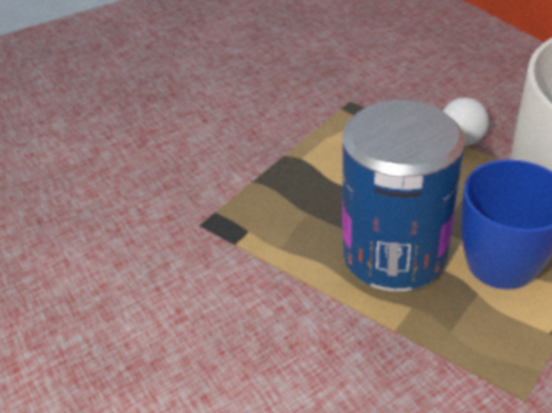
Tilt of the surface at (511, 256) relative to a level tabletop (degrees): 84
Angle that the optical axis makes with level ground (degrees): 42
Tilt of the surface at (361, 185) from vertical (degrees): 0
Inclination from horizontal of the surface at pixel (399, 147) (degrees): 0
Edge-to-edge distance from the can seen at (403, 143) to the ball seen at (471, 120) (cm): 9.3
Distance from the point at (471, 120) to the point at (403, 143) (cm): 16.8
